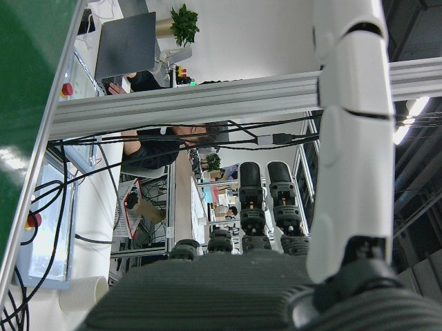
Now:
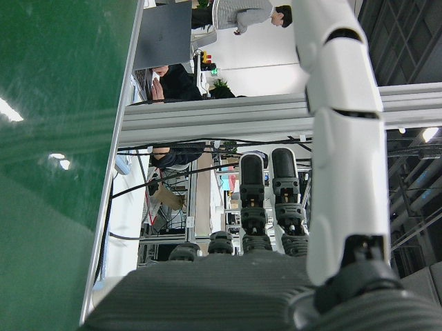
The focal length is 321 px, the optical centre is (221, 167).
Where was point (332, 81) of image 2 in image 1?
moved
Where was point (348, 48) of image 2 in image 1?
moved
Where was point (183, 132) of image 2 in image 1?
[130, 119]
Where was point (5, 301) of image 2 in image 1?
out of view
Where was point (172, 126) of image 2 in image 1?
[120, 114]
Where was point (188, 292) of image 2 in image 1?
on the gripper
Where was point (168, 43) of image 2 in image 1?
[133, 51]
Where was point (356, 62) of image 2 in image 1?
moved
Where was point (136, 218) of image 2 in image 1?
[107, 223]
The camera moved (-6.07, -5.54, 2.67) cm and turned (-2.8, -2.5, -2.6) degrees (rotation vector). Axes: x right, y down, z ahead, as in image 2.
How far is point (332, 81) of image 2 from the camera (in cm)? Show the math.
Match in image 1: it moved, so can't triangulate
Depth by eye ≈ 8.2 cm
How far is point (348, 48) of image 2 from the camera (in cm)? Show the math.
Match in image 1: it moved, so can't triangulate
Depth by eye ≈ 8.5 cm
